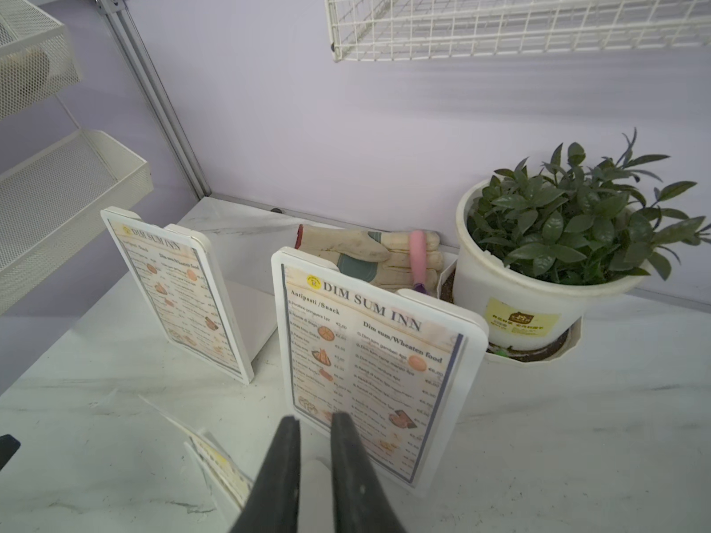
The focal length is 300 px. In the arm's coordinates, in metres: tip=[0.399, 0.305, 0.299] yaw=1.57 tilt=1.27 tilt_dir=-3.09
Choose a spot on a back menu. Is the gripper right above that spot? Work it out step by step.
Back menu: pixel (365, 359)
Going straight down, the gripper lands: below the image
Error right in the image ≈ 0.023 m
Error up in the image ≈ 0.093 m
Image right, in the arm's axes = (cos(yaw), sin(yaw)) = (cos(1.57), sin(1.57)) = (0.001, 1.000)
Image up, in the arm's axes = (-sin(yaw), cos(yaw)) = (-1.000, 0.001)
Move = error right × image right + error up × image up = 0.023 × (0.001, 1.000) + 0.093 × (-1.000, 0.001) = (-0.093, 0.023) m
New position = tip + move = (0.399, 0.305) + (-0.093, 0.023) = (0.306, 0.328) m
Distance to move = √((-0.093)² + 0.023²) = 0.096 m
Lined up (within 0.02 m)? 0.096 ≥ 0.02, so no
